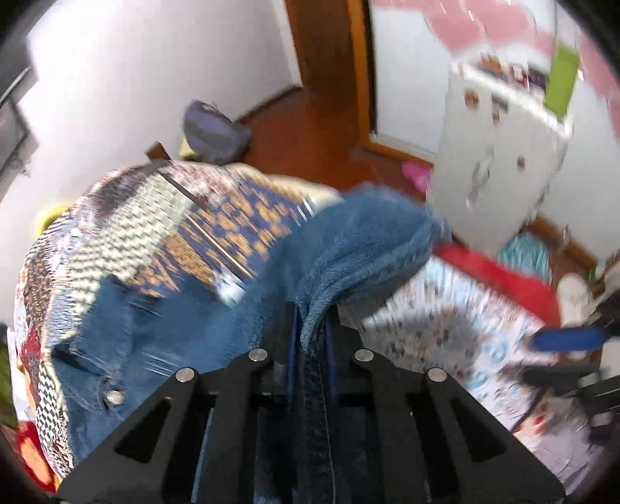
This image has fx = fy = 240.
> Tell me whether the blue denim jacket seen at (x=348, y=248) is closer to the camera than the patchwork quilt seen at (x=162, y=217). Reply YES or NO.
YES
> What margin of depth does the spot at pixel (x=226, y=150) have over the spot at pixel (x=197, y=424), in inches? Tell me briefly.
45.8 inches, approximately.
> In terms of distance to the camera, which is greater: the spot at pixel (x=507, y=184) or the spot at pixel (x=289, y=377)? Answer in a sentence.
I'd go with the spot at pixel (x=507, y=184).
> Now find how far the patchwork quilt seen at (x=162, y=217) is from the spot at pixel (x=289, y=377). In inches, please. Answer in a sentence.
That's roughly 13.0 inches.
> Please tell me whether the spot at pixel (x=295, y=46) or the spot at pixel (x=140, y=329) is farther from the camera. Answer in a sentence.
I'd go with the spot at pixel (x=295, y=46).
